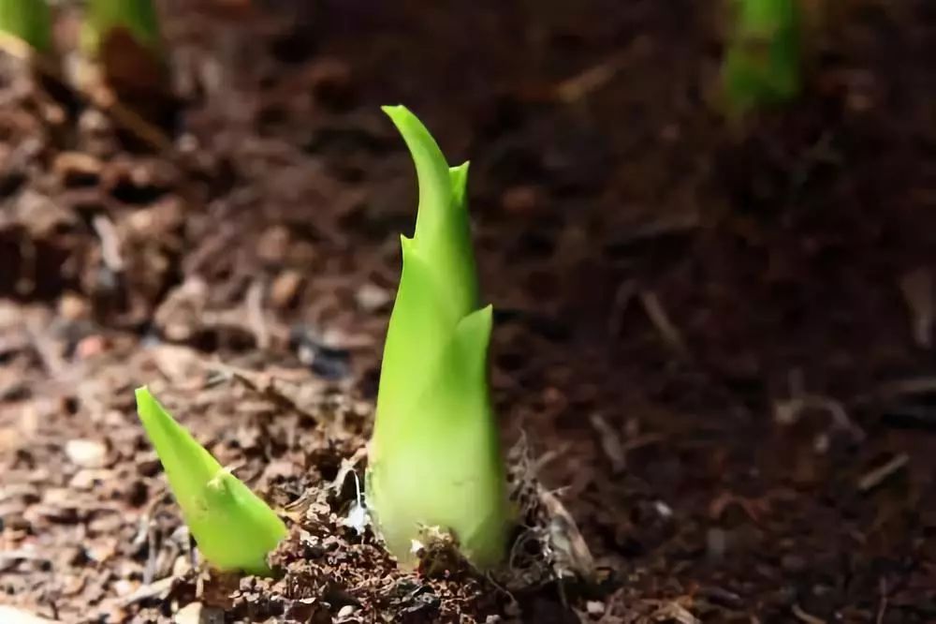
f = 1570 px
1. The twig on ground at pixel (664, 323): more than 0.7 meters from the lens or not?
No
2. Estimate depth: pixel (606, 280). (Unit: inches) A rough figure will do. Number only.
14
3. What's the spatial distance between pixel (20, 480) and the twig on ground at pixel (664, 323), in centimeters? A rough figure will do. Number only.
14
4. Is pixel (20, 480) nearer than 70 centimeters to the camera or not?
Yes
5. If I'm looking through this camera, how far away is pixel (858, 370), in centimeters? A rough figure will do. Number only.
34
